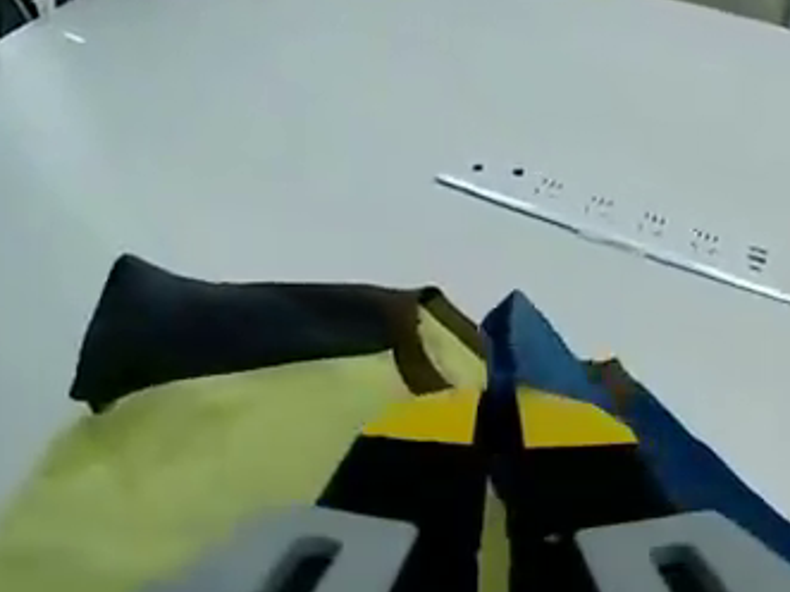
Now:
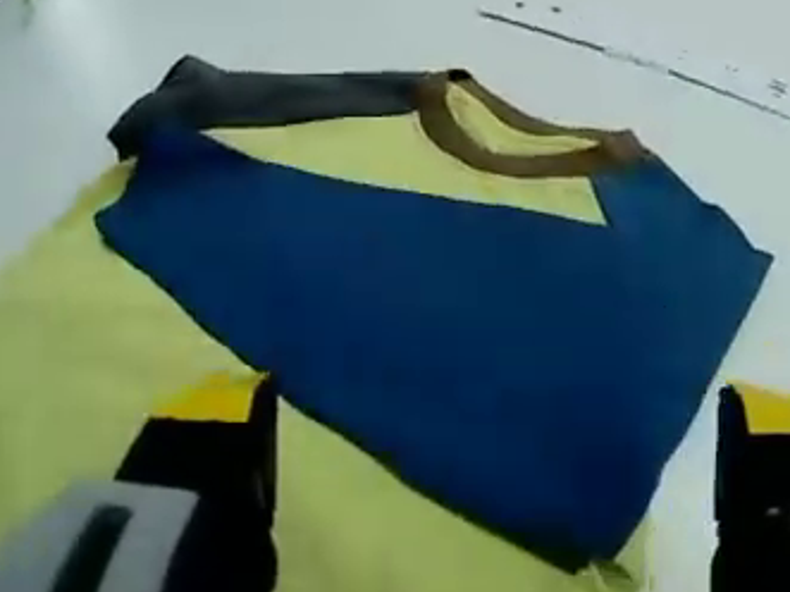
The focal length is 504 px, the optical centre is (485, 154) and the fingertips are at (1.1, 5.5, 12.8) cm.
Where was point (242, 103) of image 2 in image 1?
[202, 343]
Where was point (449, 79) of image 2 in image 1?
[420, 302]
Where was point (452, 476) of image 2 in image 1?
out of view
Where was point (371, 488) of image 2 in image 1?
out of view
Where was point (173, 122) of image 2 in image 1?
[134, 378]
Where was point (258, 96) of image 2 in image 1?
[219, 331]
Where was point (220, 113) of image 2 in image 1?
[182, 359]
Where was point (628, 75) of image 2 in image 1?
[604, 262]
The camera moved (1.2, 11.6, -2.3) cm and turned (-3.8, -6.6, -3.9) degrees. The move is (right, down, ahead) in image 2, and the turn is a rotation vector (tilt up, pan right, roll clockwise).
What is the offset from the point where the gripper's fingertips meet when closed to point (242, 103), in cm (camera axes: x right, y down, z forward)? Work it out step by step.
In image 1: (202, 343)
Lens distortion: too large to triangulate
Depth: about 29.4 cm
Right of the camera: about -15.5 cm
Down from the camera: about -3.2 cm
Offset = (right, down, depth) - fingertips = (-15.5, -3.2, 29.4) - (1.1, 5.5, 12.8) = (-16.6, -8.7, 16.6) cm
Between the fingers? no
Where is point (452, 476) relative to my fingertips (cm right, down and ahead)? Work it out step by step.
In image 1: out of view, so can't triangulate
Depth: about 14.0 cm
Right of the camera: about -1.1 cm
Down from the camera: about 10.5 cm
Offset = (right, down, depth) - fingertips = (-1.1, 10.5, 14.0) - (1.1, 5.5, 12.8) = (-2.2, 5.0, 1.2) cm
Between the fingers? no
